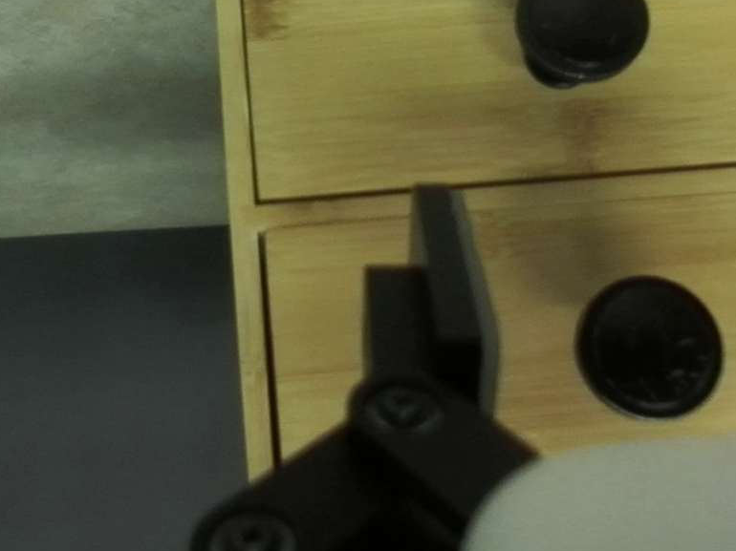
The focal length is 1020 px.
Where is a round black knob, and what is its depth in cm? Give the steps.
Position in the image: (585, 19)
Edges: (517, 34), (647, 5)
Size in pixels = sqrt((647 - 517)^2 + (34 - 5)^2) = 133 px
True size ≈ 3.1 cm
Depth = focal length * true size / size in pixels = 1020 * 3.1 / 133 = 23.8 cm
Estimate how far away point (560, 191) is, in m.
0.246
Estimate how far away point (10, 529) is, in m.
0.561
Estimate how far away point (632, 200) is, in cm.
24.5
